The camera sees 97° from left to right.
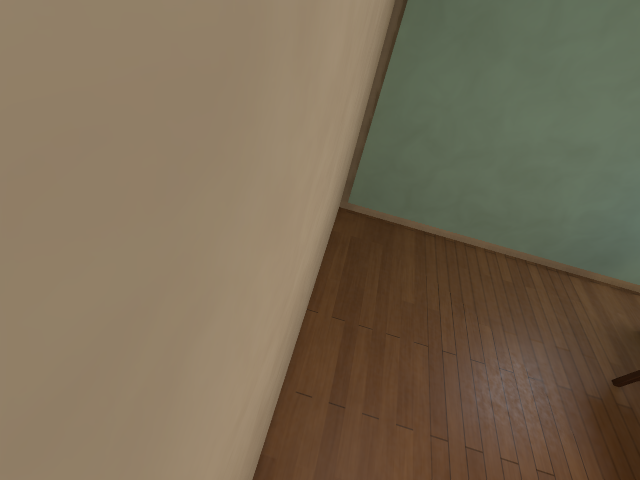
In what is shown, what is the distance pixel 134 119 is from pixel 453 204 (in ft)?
12.324

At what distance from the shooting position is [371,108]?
3020 millimetres

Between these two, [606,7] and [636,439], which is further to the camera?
[636,439]

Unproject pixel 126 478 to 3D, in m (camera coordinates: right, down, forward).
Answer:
(-0.124, 0.153, 0.182)

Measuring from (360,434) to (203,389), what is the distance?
2.365 meters

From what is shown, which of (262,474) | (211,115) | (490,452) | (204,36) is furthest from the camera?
(490,452)

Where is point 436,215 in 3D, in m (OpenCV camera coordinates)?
(1.476, -0.310, 3.607)

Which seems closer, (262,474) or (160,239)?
(160,239)

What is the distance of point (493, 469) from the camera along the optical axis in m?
2.169

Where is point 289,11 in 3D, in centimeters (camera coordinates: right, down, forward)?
(-2.4, -18.1, 22.5)

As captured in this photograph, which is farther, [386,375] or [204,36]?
[386,375]

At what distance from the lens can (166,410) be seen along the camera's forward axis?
0.699ft

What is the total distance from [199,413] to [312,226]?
68.3 centimetres

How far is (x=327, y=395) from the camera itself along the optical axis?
2.337 m

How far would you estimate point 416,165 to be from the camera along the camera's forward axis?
3.217 meters

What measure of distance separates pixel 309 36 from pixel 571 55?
10.178ft

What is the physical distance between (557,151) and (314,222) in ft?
10.052

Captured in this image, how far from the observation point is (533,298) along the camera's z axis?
3.428m

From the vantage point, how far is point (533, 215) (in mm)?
3293

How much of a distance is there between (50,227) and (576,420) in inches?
147.41

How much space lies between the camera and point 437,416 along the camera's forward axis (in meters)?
2.361

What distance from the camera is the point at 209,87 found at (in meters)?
0.149

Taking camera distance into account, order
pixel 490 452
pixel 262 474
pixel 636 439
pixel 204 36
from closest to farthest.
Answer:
pixel 204 36 < pixel 262 474 < pixel 490 452 < pixel 636 439
